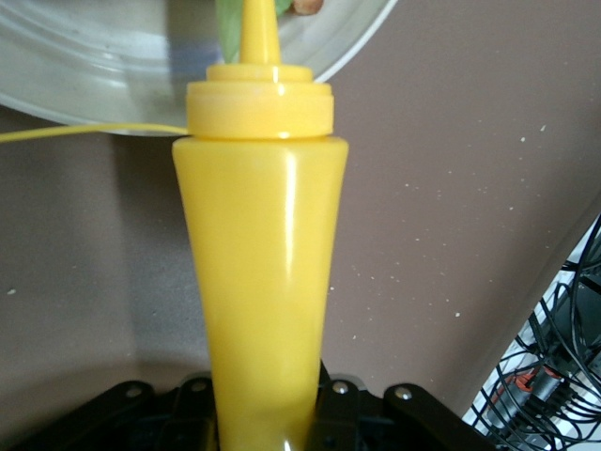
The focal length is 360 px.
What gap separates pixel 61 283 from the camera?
17.3 centimetres

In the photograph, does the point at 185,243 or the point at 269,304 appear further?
the point at 185,243

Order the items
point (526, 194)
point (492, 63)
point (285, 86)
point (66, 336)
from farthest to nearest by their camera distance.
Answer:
point (526, 194) > point (492, 63) > point (66, 336) > point (285, 86)

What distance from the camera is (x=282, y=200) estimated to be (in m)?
0.07

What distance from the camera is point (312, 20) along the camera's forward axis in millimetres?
145

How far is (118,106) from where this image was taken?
129mm

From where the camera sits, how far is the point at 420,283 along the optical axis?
309 millimetres

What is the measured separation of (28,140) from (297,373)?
0.14m

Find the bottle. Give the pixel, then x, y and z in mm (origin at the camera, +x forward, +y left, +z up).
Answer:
(258, 283), at (79, 10, -12)

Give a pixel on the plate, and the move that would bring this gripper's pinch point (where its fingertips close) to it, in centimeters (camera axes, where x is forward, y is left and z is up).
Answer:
[95, 76], offset (-4.0, 6.1, 11.2)

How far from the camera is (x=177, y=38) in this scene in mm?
133

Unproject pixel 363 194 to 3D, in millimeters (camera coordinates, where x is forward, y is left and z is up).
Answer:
(228, -38, 20)

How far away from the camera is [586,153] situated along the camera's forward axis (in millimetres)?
319

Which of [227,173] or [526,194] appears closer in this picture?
[227,173]

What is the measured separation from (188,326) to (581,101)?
0.33 metres

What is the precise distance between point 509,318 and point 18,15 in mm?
503

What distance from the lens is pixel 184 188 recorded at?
0.261 ft

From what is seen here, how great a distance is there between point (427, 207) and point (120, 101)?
0.677ft

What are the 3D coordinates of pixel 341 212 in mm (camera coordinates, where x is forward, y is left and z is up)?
(228, -24, 9)
